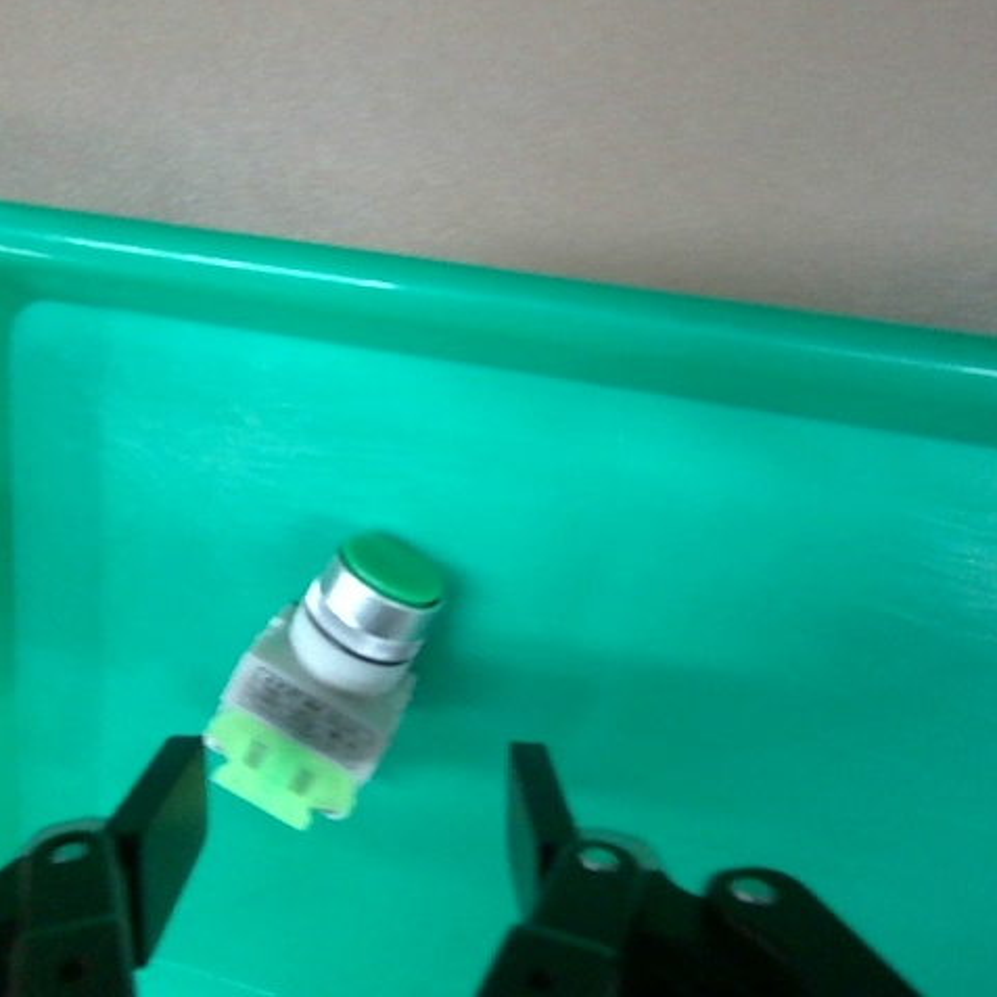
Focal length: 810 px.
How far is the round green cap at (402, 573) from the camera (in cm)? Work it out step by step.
Actual size ≈ 2.5 cm
Edges: (346, 542), (443, 596)
Size in pixels = √((443 - 346)² + (596 - 542)²) = 111 px
Distance from the camera = focal length · actual size / size in pixels = 810 · 2.5 / 111 = 18.2 cm
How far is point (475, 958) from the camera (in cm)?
22.1
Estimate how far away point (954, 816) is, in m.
0.18
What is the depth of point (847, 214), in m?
0.15
